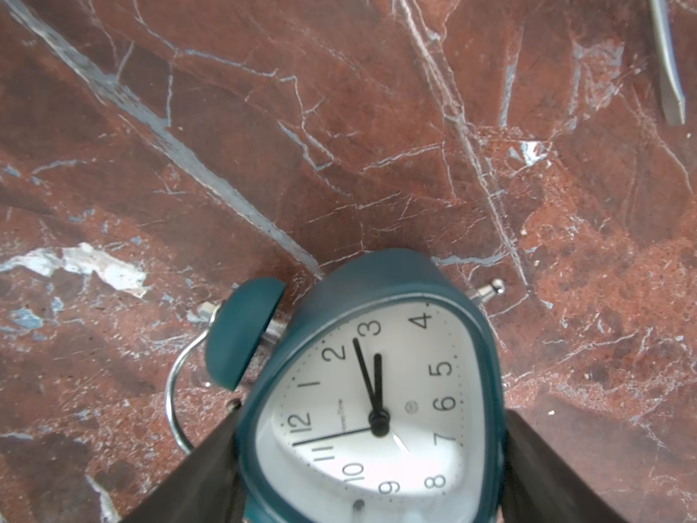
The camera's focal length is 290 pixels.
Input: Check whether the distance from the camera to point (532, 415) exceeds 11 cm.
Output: Yes.
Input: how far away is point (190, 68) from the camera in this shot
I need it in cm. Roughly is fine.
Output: 11
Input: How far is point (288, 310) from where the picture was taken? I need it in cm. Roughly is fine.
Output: 13
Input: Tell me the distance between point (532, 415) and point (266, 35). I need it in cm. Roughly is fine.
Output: 20
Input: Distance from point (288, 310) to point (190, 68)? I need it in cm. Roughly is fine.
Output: 9
